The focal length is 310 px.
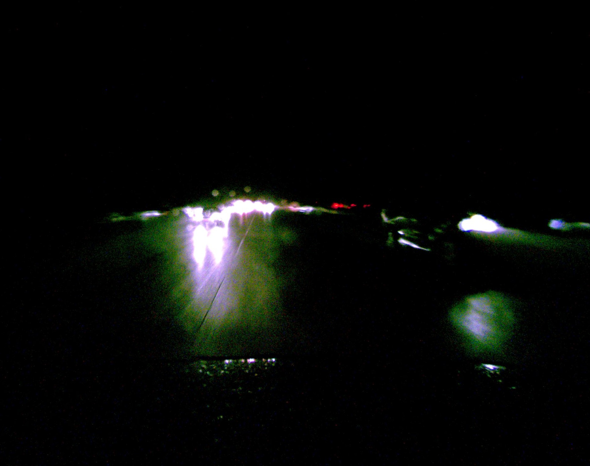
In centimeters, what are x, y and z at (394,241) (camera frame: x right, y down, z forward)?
(300, 22, 983)

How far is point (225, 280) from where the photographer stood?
1.16 meters

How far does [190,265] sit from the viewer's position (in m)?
8.69

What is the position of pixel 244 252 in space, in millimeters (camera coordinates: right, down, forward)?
(-1770, 669, 10563)

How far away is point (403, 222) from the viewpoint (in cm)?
965

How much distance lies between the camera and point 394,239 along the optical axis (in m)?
9.98

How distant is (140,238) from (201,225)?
8.69 m

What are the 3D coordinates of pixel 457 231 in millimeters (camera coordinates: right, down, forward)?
(4443, -59, 8995)

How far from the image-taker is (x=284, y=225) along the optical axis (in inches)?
910

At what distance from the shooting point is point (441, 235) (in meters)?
9.11

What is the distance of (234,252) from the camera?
10.8m

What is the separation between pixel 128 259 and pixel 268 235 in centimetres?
812

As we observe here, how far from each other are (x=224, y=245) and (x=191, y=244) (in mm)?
1651

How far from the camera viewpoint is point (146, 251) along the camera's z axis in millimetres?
11695

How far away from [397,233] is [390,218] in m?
0.67

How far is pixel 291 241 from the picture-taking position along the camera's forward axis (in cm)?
1362

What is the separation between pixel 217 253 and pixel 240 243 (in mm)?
2613
